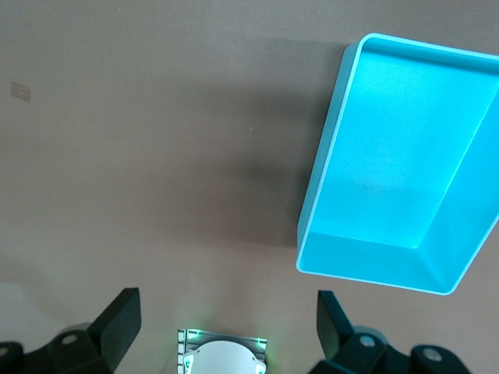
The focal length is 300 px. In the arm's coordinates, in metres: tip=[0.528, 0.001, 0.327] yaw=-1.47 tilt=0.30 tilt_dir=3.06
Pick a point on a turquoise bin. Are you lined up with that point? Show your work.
Turquoise bin: pixel (401, 208)
Where the gripper would land: (254, 140)
Error right in the image ≈ 0.244 m
Error up in the image ≈ -0.113 m
Image right, in the arm's axes = (cos(yaw), sin(yaw)) = (cos(-1.47), sin(-1.47)) = (0.101, -0.995)
Image up, in the arm's axes = (-sin(yaw), cos(yaw)) = (0.995, 0.101)
Move = error right × image right + error up × image up = 0.244 × (0.101, -0.995) + (-0.113) × (0.995, 0.101) = (-0.088, -0.254) m
Goal = tip + move = (0.528, 0.001) + (-0.088, -0.254) = (0.440, -0.253) m
Length of the move = √((-0.088)² + (-0.254)²) = 0.269 m
Lined up (within 0.02 m)? 0.269 ≥ 0.02, so no
